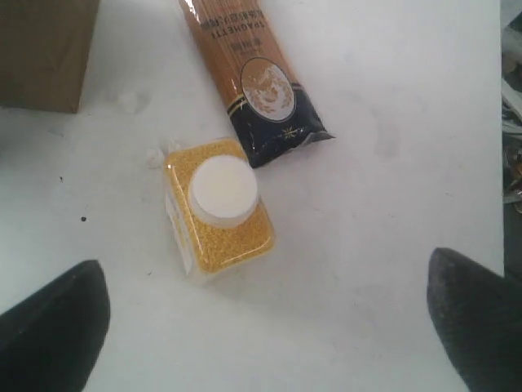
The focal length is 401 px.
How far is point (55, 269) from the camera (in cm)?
33.5
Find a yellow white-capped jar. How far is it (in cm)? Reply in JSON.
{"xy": [219, 214], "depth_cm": 22.2}
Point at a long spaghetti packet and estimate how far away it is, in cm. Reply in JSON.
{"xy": [245, 74], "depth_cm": 40.6}
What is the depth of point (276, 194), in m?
0.40
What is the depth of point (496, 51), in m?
0.53
